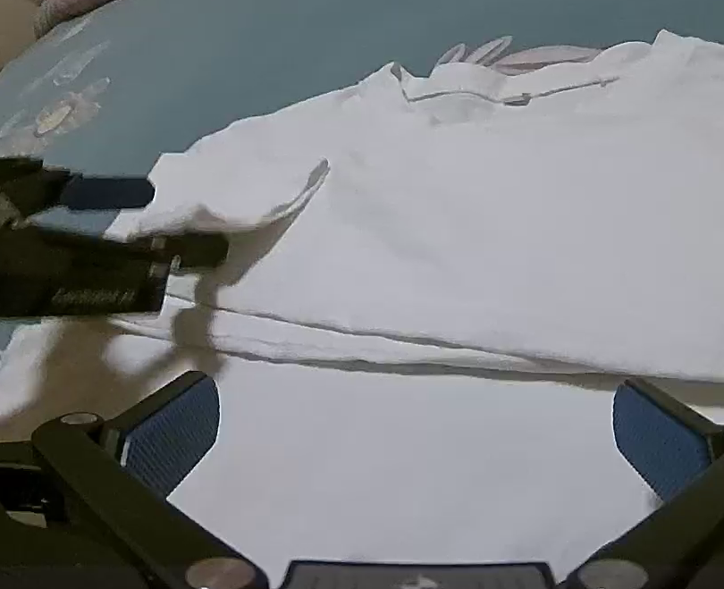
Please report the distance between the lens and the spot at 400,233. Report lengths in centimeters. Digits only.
28.4
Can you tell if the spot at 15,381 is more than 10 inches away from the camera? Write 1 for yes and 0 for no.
1
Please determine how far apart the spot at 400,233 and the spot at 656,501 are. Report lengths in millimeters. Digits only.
160
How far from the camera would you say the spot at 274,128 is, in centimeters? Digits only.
41.8
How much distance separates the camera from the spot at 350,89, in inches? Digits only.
16.4
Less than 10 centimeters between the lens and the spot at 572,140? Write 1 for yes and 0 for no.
0
